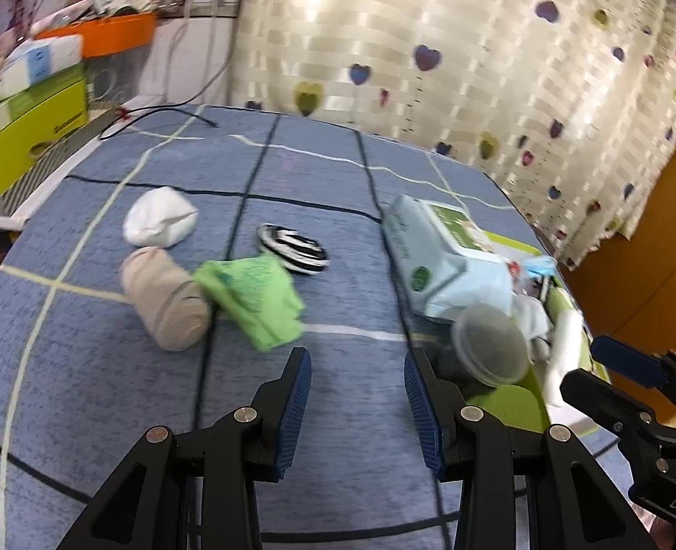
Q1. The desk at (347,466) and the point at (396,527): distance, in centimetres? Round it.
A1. 6 centimetres.

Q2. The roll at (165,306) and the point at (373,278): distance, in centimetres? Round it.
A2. 19 centimetres.

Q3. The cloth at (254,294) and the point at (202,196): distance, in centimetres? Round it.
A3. 16 centimetres.

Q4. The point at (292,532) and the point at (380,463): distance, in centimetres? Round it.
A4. 8 centimetres.

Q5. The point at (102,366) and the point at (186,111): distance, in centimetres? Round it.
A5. 50 centimetres.

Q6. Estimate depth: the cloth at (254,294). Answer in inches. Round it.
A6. 9 inches.

